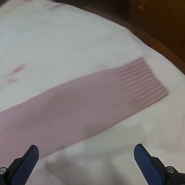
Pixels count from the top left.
Can you tell how much farther the camera is from the white sheet near <144, 130> than from the spot at pixel <27, 162>? Give it in mm. Reply in plain English. 91 millimeters.
camera to the spot at pixel <20, 133> distance pls
Give it in mm. Reply in plain English. Depth: 184 millimeters.
nearer the camera? the spot at pixel <5, 102> or the spot at pixel <144, 121>
Reply in plain English. Looks like the spot at pixel <144, 121>.
Work out whether the spot at pixel <84, 163> or the spot at pixel <18, 139> is the more distant one. Reply in plain English. Farther: the spot at pixel <18, 139>
Depth to the spot at pixel <50, 101>, please. Give it in mm. Reply in plain English. I'd say 207 millimeters.
what's the real distance the spot at pixel <27, 162> to the white sheet near <144, 130>
Give it in mm. Reply in plain English. It comes to 165 millimeters.
Between the spot at pixel <5, 102> and the spot at pixel <18, 139>, what's the distance? Give it in mm. Reply in plain English. I get 108 millimeters.
Based on this photo, what's the distance between the spot at pixel <144, 121> and the spot at pixel <20, 133>? Give it in mm. Reply in plain English. My estimate is 222 millimeters.
